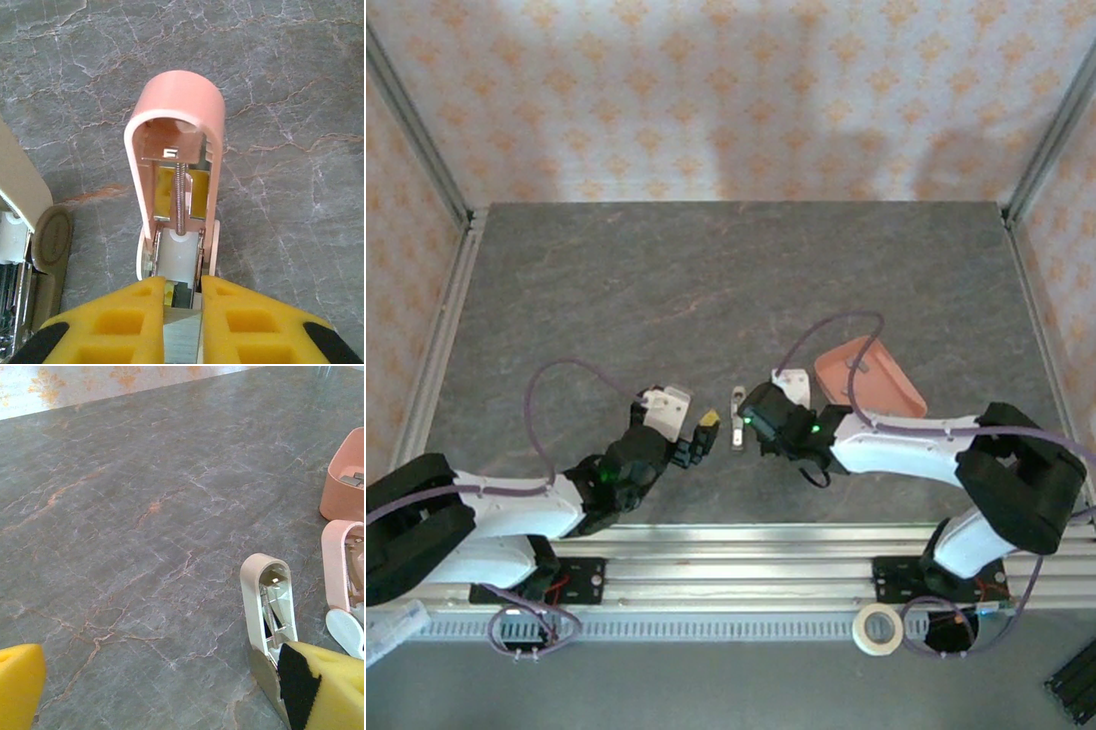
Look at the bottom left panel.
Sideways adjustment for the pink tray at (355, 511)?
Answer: Right 169 mm.
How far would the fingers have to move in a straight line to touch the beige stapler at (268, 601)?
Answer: 88 mm.
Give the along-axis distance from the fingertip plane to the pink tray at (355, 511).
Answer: 176 mm.
